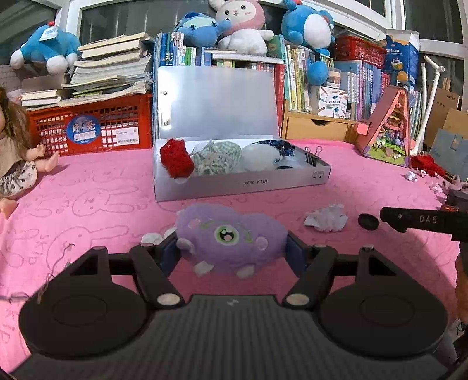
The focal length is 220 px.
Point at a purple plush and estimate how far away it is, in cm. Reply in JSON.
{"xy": [218, 238], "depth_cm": 12.3}
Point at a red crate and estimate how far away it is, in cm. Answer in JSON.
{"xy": [350, 48], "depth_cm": 60.2}
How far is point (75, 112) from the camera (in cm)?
42.7
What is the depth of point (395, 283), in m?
0.06
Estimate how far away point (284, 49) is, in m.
0.55
